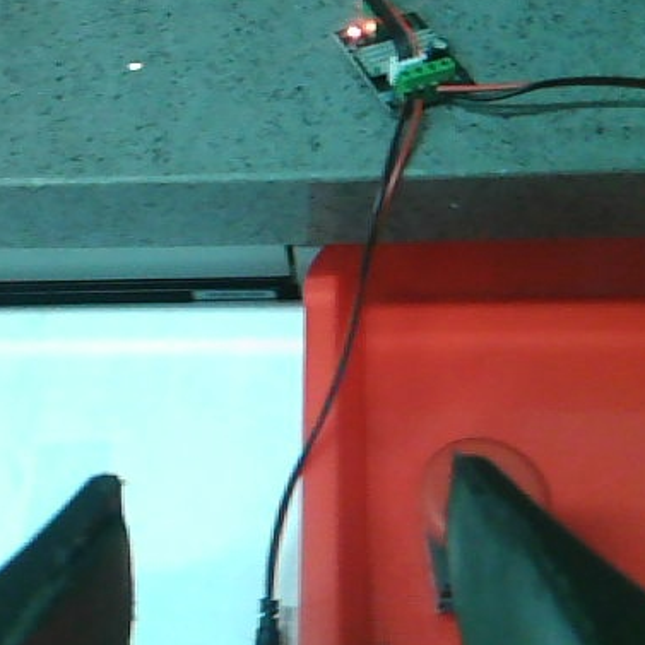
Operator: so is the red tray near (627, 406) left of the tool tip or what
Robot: No
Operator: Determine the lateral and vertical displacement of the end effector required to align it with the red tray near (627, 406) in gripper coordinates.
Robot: Right by 13.4 cm; down by 8.7 cm
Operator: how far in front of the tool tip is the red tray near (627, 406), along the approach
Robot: 20.4 cm
